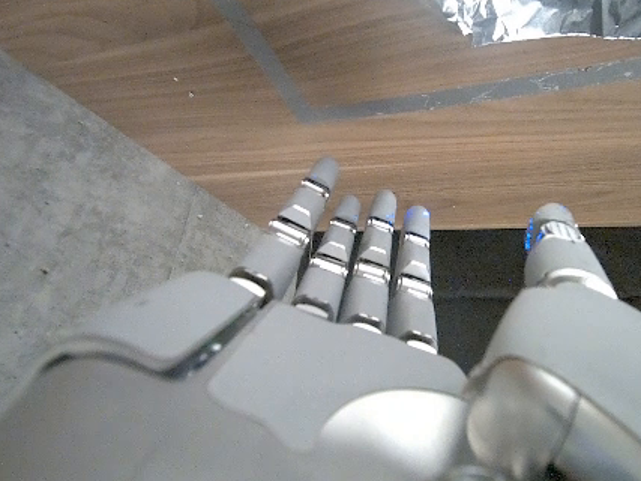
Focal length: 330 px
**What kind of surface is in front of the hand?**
It is a brown wood-grain surface with strips of grey tape on it.

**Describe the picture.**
A grey robotic hand with blue lights on some fingertips reaches towards a taped wood-grain surface, with crinkled shiny material at the top right and a grey, concrete-like area on the left.

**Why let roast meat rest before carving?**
Resting helps the meat keep its juices when it is cut.

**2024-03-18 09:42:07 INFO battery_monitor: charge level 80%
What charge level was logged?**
80%

**how far past the foil at (608, 3) is the surface at (23, 325), depth-wise
Use a full sentence.**
The extra depth of the surface at (23, 325) over the foil at (608, 3) is 7.2 inches.

**Need to know the nearer one: the surface at (107, 127) or the surface at (361, 121). Use a full sentence.**
Measured from the camera, the closer of the surface at (107, 127) and the surface at (361, 121) is the surface at (361, 121).

**How far is it from the surface at (359, 86) over to the foil at (608, 3)? Use a full sentence.**
The distance from the surface at (359, 86) to the foil at (608, 3) is 6.8 inches.

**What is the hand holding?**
Nothing, it's empty.

**Work out which of the surface at (252, 148) and the surface at (359, 86) is closer to the camera. Use a full sentence.**
In the depth comparison of the surface at (252, 148) and the surface at (359, 86), the closer one is the surface at (359, 86).

